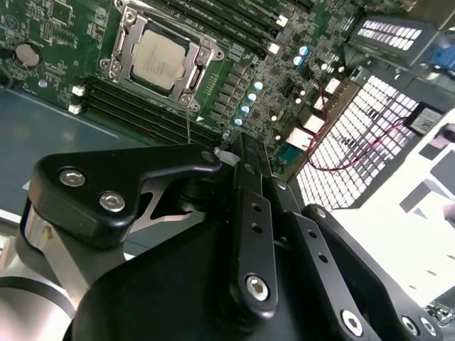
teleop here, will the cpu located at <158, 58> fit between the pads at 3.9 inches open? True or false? True.
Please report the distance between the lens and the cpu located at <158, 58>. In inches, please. 10.0
